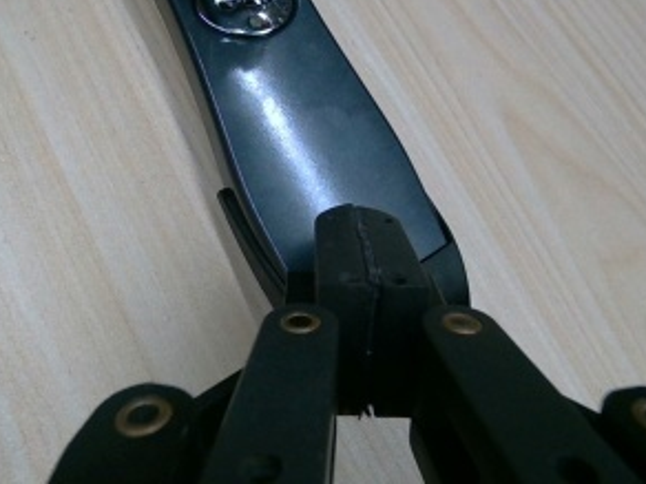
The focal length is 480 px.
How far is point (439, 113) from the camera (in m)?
0.16
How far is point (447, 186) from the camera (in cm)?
14.7
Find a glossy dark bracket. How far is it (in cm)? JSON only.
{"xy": [310, 153], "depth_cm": 12.1}
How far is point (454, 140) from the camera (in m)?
0.15
